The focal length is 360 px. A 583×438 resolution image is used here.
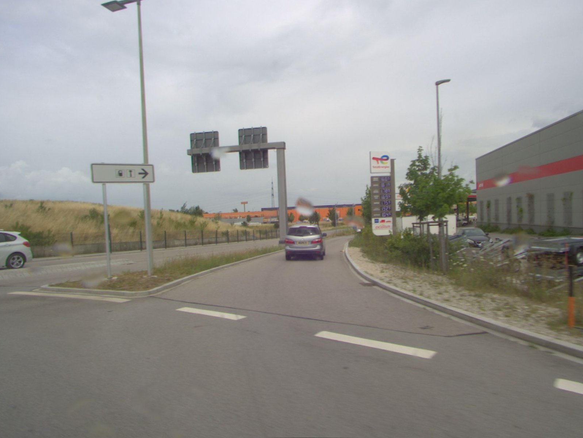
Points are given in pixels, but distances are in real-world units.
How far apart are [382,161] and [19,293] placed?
19.9 metres

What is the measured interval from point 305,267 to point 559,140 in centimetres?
2676

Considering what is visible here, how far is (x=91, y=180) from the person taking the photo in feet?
31.7

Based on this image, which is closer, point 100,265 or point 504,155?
point 100,265

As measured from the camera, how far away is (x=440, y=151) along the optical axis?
43.1 ft

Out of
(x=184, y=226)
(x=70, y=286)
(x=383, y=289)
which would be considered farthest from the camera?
(x=184, y=226)

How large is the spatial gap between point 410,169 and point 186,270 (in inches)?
446

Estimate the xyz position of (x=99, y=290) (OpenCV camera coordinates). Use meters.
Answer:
(-4.46, 1.60, 8.54)

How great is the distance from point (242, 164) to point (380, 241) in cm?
1197

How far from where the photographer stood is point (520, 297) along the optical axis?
7515mm

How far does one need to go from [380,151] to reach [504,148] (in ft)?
75.5

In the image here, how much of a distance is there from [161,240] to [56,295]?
88.7 feet

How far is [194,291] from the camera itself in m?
8.45

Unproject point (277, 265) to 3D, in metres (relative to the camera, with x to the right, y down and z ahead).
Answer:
(-0.55, 1.77, 14.14)

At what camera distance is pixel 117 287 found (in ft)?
28.6

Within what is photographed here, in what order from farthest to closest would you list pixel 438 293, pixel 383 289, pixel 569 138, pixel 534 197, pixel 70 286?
1. pixel 534 197
2. pixel 569 138
3. pixel 70 286
4. pixel 383 289
5. pixel 438 293

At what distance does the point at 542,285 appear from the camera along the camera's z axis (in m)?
7.69

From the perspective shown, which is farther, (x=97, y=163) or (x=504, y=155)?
(x=504, y=155)

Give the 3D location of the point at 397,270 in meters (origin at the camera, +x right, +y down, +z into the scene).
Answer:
(3.71, 1.74, 12.37)

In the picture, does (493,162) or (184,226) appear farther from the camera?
(184,226)

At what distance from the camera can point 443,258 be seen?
13150 mm

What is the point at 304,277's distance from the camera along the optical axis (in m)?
10.4

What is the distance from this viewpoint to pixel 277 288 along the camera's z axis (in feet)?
28.2
